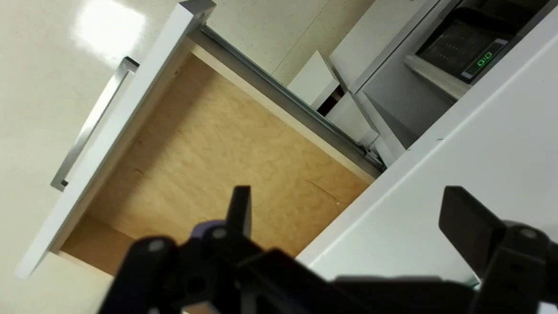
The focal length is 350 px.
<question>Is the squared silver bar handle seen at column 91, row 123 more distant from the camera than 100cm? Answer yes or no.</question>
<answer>No.</answer>
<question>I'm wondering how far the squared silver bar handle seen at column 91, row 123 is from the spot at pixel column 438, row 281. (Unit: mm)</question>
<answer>498</answer>
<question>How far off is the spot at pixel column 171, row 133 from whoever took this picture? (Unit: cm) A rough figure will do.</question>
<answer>55</answer>
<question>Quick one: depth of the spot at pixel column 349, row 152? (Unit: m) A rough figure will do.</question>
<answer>0.50</answer>
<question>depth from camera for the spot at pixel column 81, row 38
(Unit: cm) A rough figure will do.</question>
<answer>109</answer>
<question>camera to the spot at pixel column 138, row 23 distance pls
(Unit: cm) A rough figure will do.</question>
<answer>107</answer>
